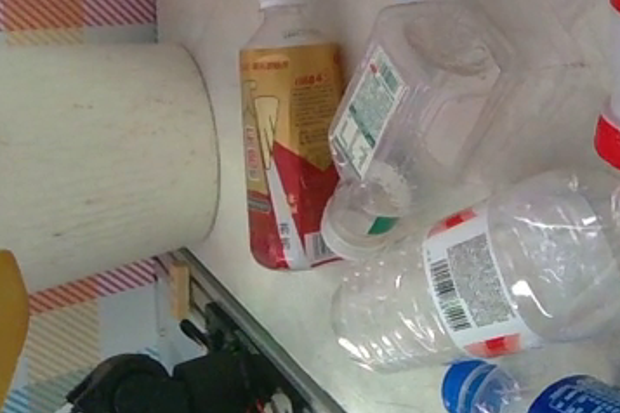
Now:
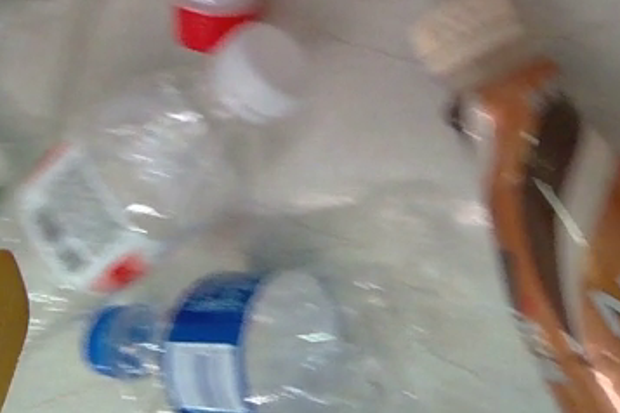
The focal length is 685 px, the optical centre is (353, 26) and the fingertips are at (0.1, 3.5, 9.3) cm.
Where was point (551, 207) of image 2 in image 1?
out of view
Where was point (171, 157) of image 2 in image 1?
[568, 263]
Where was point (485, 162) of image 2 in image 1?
out of view
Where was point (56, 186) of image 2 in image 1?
[457, 249]
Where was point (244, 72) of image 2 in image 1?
out of view
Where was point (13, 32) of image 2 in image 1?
[445, 97]
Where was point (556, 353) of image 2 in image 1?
out of view
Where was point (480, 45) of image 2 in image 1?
out of view
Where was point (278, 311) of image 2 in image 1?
out of view
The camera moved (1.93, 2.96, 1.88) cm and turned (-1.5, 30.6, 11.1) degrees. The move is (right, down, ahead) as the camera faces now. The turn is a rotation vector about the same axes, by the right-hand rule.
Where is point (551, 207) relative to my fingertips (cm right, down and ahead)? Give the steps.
In image 1: out of view, so can't triangulate
Estimated depth ≈ 18.4 cm
Right of the camera = (x − centre x) × depth ÷ focal length = (551 − 353) × 18.4 ÷ 685 = 5.3 cm
Down from the camera = (y − centre y) × depth ÷ focal length = (207 − 26) × 18.4 ÷ 685 = 4.9 cm
From the fingertips = (right, down, depth) − fingertips = (5.3, 4.9, 18.4) − (0.1, 3.5, 9.3) = (5.2, 1.4, 9.1) cm
Between the fingers? no
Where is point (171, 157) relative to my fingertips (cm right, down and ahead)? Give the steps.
In image 1: (568, 263)
Lens distortion: small
Without the rotation = (568, 263) rotated by (1.5, -30.6, -11.1) degrees = (233, 226)
Disparity in y = 226 − 157 = 69 px
Pixels from centre = 226 − 26 = 200 px
Depth = (focal length × move down − pixels from centre × move ahead) ÷ disparity = (685 × 2.96 − 200 × 1.88) ÷ 69 = (2027.6 − 376) ÷ 69 = 1651.6 ÷ 69 = 23.9 cm
Right of the camera = (x − centre x) × depth ÷ focal length = (171 − 353) × 23.9 ÷ 685 = -6.4 cm
Down from the camera = (y − centre y) × depth ÷ focal length = (157 − 26) × 23.9 ÷ 685 = 4.6 cm
From the fingertips = (right, down, depth) − fingertips = (-6.4, 4.6, 23.9) − (0.1, 3.5, 9.3) = (-6.5, 1.1, 14.6) cm
Between the fingers? no
